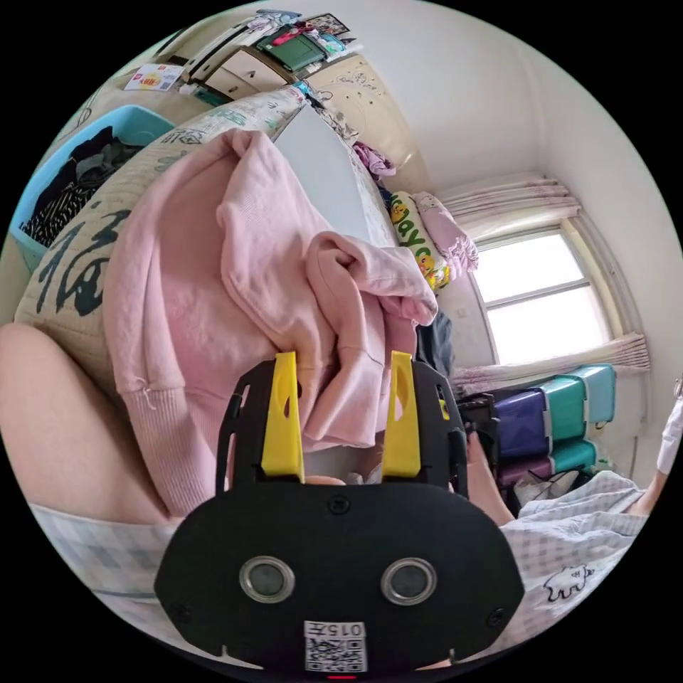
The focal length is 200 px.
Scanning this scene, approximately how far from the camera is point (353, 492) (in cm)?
4.8

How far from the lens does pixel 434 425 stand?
0.074m

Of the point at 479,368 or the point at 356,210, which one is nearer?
the point at 356,210

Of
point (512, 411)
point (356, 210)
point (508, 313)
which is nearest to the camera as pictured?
point (356, 210)

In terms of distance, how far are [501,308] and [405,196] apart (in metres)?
1.506

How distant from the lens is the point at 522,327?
1545 millimetres

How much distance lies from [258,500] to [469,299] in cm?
217.0

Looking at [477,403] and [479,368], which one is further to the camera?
[479,368]

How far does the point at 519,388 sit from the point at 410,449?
5.832ft

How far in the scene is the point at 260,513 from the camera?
0.138 ft

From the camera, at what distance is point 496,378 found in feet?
4.339

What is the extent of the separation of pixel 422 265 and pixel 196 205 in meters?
1.545

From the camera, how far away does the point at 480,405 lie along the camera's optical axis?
3.278 ft

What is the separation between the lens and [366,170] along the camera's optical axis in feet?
4.575

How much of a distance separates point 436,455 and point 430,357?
76.9cm

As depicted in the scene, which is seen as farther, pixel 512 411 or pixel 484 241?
pixel 484 241

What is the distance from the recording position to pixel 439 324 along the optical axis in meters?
0.876

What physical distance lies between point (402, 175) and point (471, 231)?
1021mm

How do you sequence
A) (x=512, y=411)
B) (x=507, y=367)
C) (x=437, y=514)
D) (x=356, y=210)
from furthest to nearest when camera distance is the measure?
(x=507, y=367) → (x=512, y=411) → (x=356, y=210) → (x=437, y=514)

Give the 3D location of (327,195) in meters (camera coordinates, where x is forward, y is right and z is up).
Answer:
(0.397, -0.038, 0.368)

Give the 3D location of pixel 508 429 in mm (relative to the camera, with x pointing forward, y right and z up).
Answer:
(925, 1023, -500)

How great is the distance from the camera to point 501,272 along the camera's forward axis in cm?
173.7

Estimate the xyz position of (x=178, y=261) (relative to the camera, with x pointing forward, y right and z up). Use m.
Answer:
(0.107, -0.119, 0.063)
